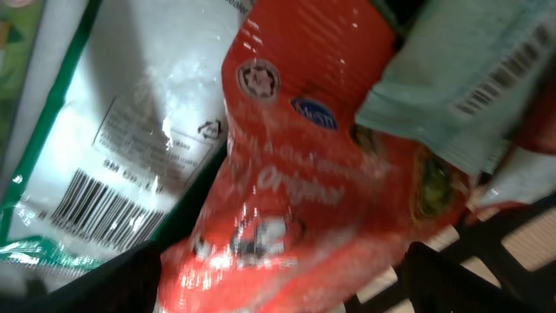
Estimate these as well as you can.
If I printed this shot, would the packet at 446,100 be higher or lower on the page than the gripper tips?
higher
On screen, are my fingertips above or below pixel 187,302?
above
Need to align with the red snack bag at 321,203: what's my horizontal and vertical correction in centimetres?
1.2 cm to the right, 2.7 cm up
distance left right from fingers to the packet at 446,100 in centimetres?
4.5 cm to the right
